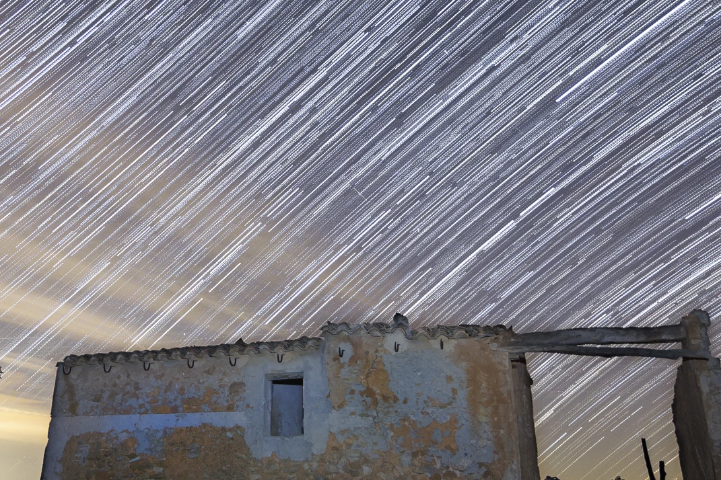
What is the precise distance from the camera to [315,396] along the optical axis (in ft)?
48.1

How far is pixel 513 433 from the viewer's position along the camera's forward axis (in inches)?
551

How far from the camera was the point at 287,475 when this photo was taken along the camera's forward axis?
1435 cm

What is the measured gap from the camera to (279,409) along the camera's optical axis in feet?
52.4

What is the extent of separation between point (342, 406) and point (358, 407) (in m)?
0.30

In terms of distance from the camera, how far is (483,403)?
560 inches

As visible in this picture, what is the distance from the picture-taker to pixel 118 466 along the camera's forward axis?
15.3 m

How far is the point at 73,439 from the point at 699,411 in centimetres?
1242

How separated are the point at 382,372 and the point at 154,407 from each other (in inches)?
189

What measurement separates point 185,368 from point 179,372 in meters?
0.15

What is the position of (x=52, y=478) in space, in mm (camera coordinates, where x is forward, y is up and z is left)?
(15621, -4982, 6406)

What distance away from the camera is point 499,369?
47.5 feet

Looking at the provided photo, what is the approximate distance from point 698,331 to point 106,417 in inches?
467

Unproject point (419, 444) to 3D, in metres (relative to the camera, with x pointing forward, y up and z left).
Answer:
(14.07, -3.73, -1.02)

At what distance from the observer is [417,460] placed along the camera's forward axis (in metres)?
14.0

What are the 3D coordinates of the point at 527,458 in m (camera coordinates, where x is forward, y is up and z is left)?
(14.22, -3.98, -2.97)

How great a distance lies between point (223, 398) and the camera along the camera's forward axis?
1516cm

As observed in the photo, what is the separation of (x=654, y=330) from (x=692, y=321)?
724 millimetres
